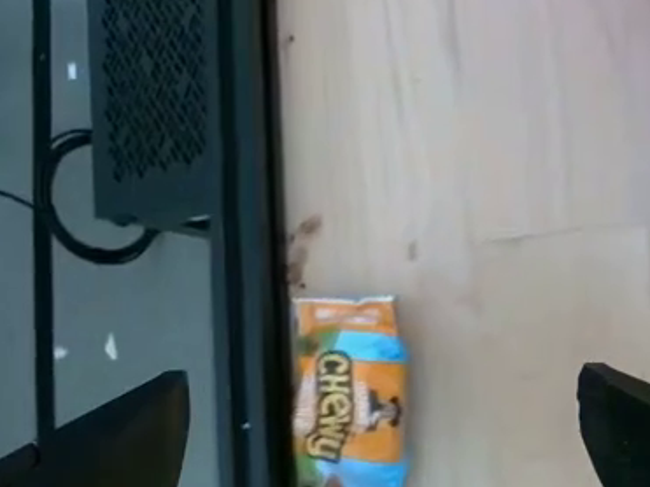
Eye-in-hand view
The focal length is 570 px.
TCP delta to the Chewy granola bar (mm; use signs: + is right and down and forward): [-4, 42, 43]
